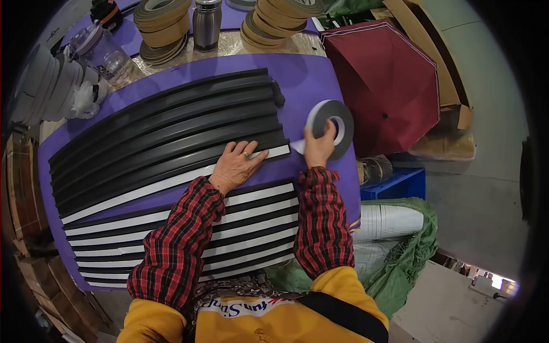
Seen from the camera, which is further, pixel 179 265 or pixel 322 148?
pixel 322 148

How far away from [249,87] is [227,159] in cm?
18.9

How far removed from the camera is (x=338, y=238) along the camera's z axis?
1.027 feet

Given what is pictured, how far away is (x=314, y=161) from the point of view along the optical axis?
1.225 feet

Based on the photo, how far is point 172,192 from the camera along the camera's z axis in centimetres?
37.7

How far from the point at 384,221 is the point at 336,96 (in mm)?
571

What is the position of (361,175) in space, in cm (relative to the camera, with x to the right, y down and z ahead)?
(60.1, -3.2, 99.1)

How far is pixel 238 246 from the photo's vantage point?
0.42 meters

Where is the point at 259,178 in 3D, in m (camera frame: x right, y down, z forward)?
(-0.016, -0.006, 0.437)

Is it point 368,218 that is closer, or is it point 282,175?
point 282,175

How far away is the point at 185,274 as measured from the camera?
203mm

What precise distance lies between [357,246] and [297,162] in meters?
0.77

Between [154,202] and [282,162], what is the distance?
0.34m

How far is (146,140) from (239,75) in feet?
0.91

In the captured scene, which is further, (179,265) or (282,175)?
(282,175)

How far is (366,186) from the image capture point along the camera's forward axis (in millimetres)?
997

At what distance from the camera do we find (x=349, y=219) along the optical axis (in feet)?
1.70

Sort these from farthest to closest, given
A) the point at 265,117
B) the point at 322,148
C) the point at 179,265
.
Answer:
the point at 265,117 > the point at 322,148 > the point at 179,265

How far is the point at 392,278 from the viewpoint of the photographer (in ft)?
1.77

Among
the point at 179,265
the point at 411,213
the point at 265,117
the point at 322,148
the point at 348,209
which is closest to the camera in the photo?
the point at 179,265

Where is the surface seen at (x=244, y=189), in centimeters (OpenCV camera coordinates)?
(-5.2, 2.0, 42.8)

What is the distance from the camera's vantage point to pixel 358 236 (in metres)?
0.72

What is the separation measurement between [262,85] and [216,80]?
4.57 inches
